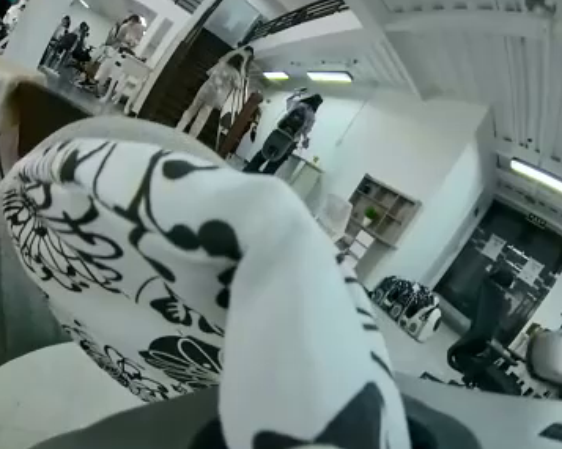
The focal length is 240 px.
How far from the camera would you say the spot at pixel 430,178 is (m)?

2.483 m, roughly.

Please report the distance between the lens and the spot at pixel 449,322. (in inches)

Roughly 142.5 in.

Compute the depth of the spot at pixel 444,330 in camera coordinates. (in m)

Roughly 3.068 m from the viewpoint.

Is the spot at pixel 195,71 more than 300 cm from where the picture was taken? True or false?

True.

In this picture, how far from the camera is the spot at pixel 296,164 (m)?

3.916 m.

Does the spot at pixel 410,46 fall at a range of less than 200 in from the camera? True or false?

True.

